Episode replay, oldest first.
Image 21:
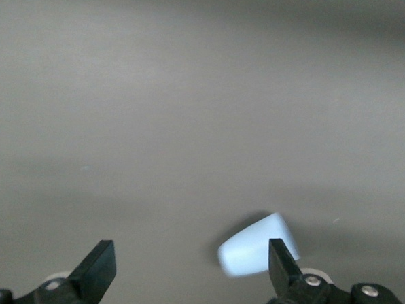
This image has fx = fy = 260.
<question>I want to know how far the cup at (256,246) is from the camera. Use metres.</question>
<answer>0.418 m</answer>
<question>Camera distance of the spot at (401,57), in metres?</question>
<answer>0.400 m</answer>
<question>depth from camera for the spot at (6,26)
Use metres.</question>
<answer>0.439 m</answer>
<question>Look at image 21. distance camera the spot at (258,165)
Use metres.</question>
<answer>0.439 m</answer>
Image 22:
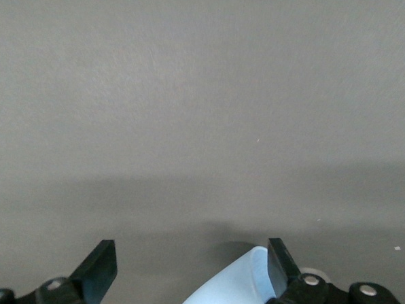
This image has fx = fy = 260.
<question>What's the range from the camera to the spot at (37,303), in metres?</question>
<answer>0.097 m</answer>
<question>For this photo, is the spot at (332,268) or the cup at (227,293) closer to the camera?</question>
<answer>the cup at (227,293)</answer>
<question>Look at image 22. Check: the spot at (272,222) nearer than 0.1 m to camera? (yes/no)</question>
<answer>no</answer>
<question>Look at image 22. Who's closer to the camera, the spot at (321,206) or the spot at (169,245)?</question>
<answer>the spot at (321,206)</answer>
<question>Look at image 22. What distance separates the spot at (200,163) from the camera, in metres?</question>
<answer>0.237 m</answer>
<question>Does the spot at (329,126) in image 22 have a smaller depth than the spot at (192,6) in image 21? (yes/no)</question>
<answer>yes</answer>
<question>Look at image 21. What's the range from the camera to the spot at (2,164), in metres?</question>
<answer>0.470 m</answer>
